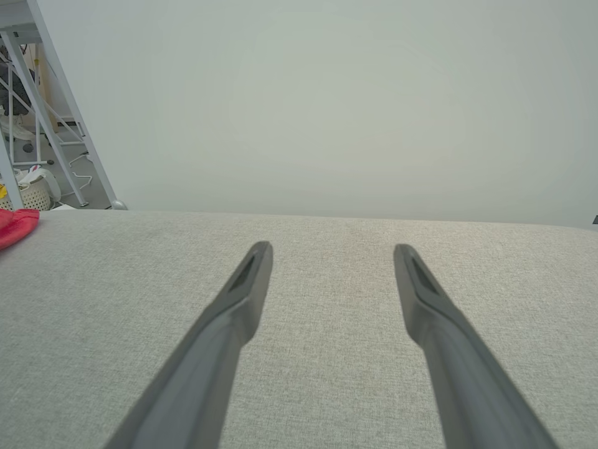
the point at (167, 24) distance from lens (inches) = 21.6
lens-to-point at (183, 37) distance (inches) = 21.8
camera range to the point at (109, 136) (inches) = 28.3
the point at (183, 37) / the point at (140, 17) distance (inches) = 3.4
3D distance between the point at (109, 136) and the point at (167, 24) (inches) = 11.9
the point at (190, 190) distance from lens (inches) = 29.0
